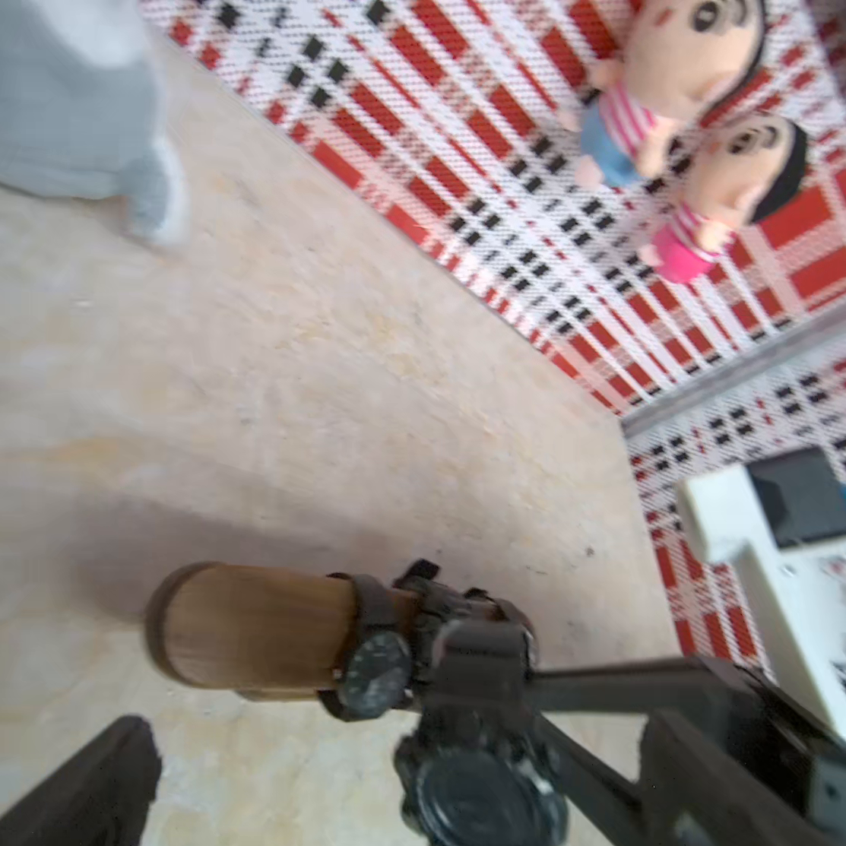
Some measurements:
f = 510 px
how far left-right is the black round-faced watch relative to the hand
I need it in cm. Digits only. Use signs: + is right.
-1.0
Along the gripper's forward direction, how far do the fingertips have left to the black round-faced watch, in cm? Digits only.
11.5
